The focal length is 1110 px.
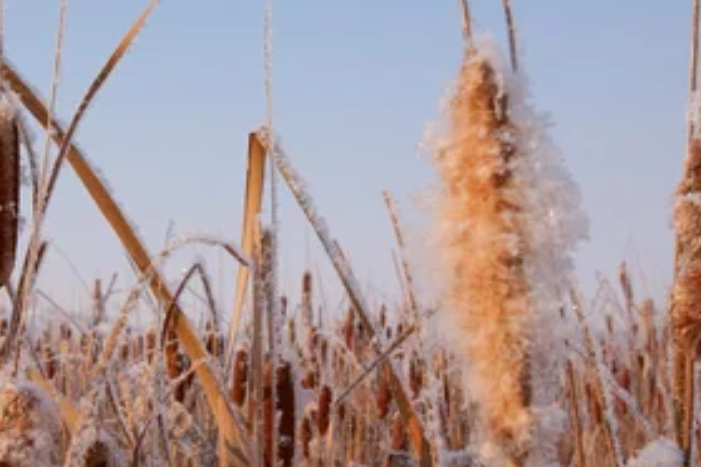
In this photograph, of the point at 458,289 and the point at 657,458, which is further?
the point at 657,458

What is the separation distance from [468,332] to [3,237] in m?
0.50

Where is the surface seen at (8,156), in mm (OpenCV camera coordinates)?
(-295, -67, 936)

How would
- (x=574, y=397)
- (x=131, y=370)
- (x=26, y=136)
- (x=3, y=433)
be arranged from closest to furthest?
(x=3, y=433)
(x=574, y=397)
(x=26, y=136)
(x=131, y=370)

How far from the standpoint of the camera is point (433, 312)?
2.25 ft

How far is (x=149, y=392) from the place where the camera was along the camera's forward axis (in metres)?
1.34

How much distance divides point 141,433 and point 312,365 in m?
2.34

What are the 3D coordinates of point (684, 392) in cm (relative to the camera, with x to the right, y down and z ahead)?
(21, 10, 75)

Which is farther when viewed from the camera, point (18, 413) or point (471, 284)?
point (18, 413)

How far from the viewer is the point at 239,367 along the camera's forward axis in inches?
64.7

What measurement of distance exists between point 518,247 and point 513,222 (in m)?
0.01

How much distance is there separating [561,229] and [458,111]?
0.08m

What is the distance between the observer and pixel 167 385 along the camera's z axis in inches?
62.7

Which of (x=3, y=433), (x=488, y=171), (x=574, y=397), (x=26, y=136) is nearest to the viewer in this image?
(x=488, y=171)

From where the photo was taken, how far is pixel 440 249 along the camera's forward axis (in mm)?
594

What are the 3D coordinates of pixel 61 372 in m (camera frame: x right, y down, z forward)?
(-0.86, 0.42, 3.24)

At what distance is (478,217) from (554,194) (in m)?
0.04

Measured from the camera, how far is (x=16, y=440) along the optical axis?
75 cm

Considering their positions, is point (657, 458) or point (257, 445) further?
point (257, 445)

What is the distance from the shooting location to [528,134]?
23.1 inches

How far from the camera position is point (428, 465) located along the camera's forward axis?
4.01ft

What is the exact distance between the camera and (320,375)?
3.30 metres

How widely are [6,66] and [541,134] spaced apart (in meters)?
0.69
